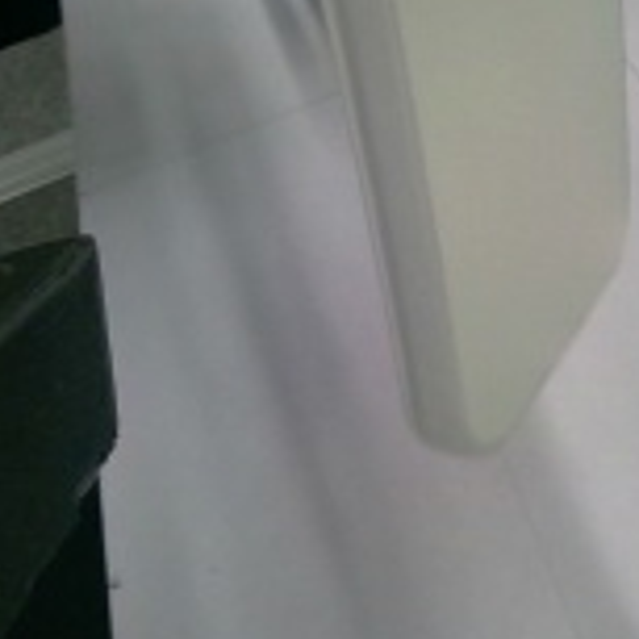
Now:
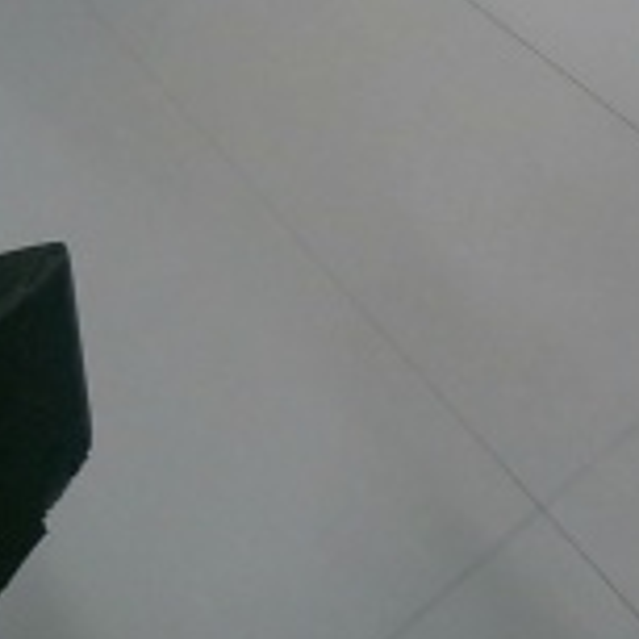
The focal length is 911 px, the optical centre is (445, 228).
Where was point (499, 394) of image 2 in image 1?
out of view
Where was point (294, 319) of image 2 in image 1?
out of view
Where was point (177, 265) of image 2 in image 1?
[443, 630]
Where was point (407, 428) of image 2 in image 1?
out of view
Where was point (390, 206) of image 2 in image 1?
out of view
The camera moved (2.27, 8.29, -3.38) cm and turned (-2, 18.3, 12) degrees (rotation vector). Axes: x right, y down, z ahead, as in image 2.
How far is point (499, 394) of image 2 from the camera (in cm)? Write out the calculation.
Same point in image 1: out of view, so can't triangulate
Estimated depth ≈ 21.5 cm
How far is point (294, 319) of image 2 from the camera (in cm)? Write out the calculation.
Same point in image 1: out of view, so can't triangulate
Estimated depth ≈ 23.1 cm
